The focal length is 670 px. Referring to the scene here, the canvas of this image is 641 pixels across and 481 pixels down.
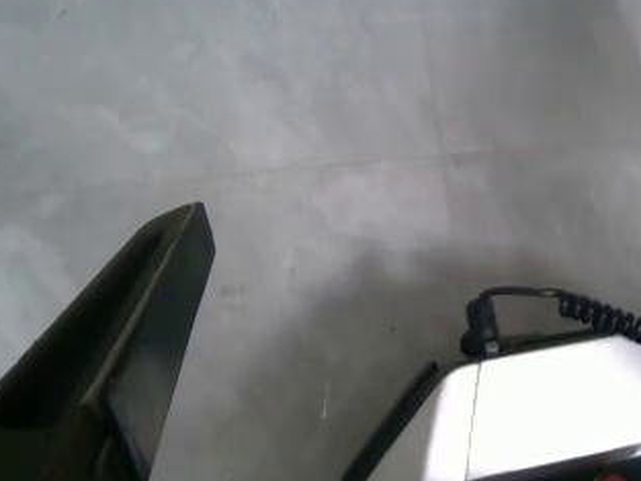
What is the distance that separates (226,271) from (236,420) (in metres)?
0.163

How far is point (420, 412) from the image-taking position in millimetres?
454

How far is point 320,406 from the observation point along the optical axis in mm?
748

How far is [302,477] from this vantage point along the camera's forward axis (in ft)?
2.435

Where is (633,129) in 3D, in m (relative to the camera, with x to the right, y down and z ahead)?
(0.383, -0.136, 0.780)

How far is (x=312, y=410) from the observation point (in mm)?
748

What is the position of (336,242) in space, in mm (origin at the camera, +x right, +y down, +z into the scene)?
(20, 3, 757)

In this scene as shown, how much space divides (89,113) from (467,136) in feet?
1.364

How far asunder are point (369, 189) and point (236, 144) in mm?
154

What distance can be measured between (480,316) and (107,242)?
43.0cm

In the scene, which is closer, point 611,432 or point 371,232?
point 611,432

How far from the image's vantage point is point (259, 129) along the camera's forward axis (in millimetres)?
761

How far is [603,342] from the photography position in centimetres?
44.8

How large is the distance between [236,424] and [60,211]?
11.44 inches

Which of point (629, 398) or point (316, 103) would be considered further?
point (316, 103)

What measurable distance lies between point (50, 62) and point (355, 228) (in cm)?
36.2

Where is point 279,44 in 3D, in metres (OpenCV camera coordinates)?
(-0.043, -0.218, 0.761)

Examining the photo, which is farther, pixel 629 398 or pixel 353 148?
pixel 353 148

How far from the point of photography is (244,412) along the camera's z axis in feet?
2.450

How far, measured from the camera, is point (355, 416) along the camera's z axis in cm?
74.9

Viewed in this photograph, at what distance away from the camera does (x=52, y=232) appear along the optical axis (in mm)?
735
